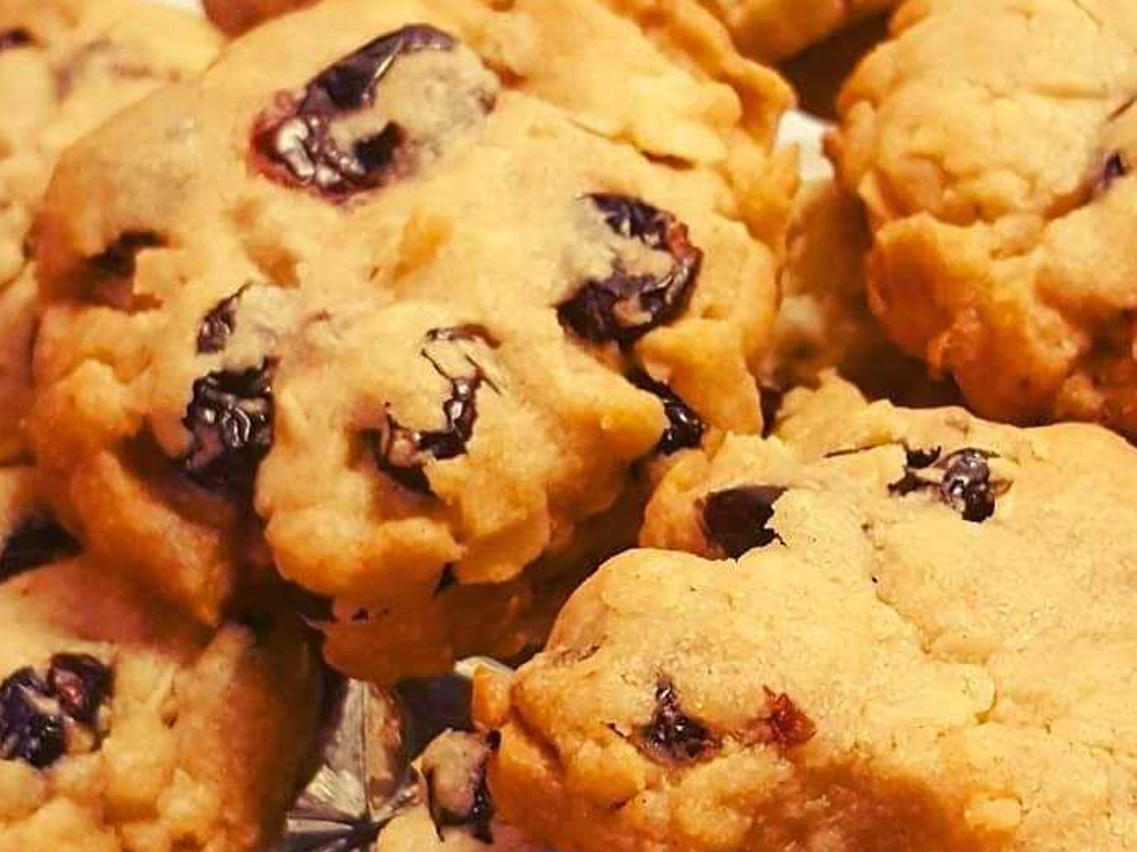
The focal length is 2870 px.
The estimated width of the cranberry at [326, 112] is 0.4 in.
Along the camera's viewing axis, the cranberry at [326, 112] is 8.4 in out.
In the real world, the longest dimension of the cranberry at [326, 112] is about 0.7 in.
